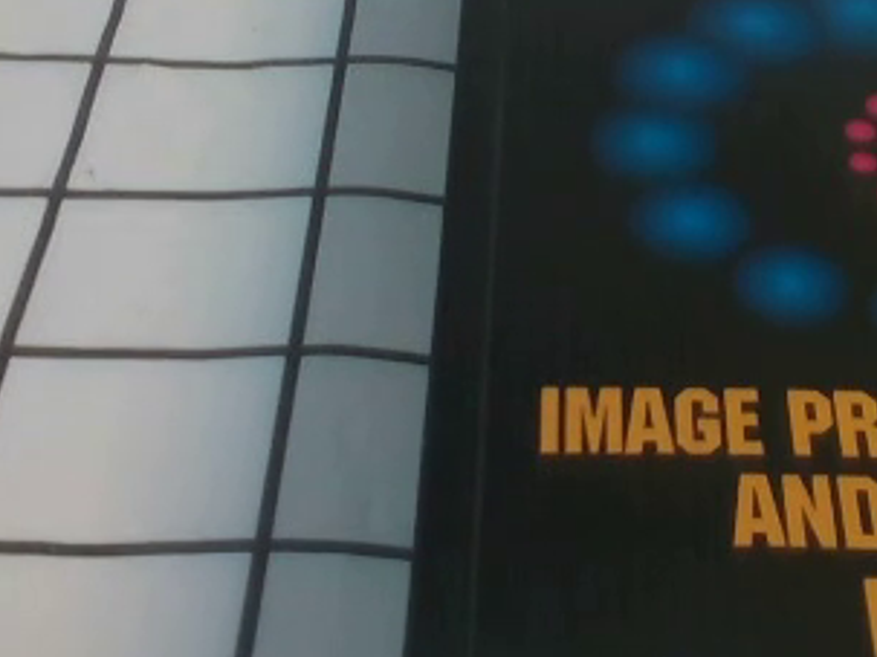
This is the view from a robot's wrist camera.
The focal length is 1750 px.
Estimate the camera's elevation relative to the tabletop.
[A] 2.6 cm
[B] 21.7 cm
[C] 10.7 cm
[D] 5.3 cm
[B]
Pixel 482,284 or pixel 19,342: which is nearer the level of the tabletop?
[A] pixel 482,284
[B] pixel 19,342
[B]
